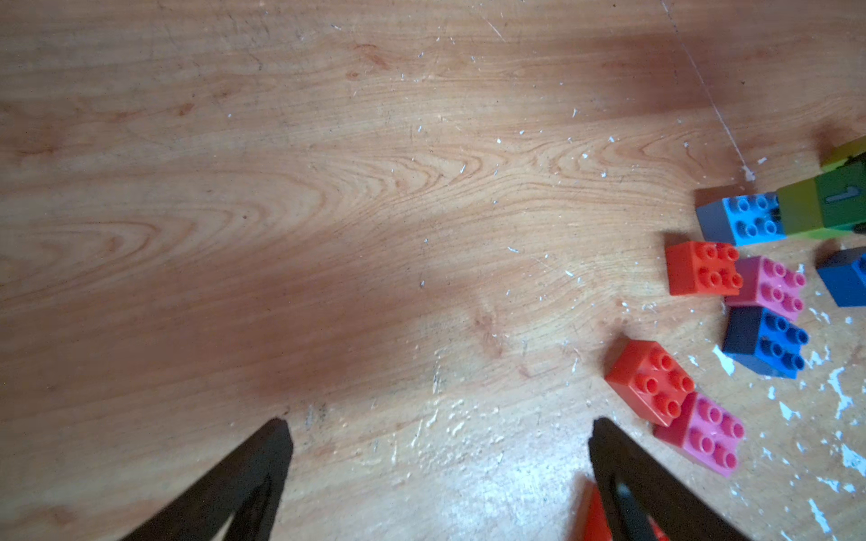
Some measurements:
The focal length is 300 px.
The gripper's remaining advance to be level with the blue square brick at column 765, row 341 is 8.3 cm.
Measured left/right from the fingertips, the blue square brick at column 765, row 341 sits 20.2 cm right.
